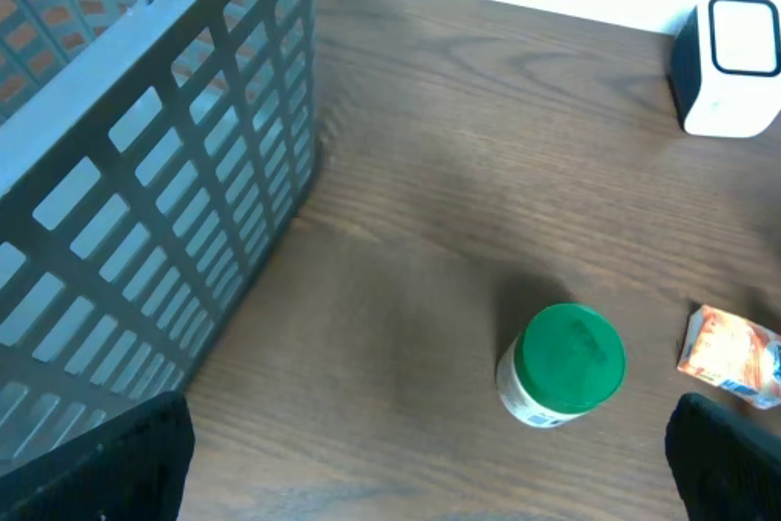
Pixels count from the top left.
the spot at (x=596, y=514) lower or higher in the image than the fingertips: lower
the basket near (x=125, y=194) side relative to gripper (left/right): left
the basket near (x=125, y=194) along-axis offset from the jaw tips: 11 cm
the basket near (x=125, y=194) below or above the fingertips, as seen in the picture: above
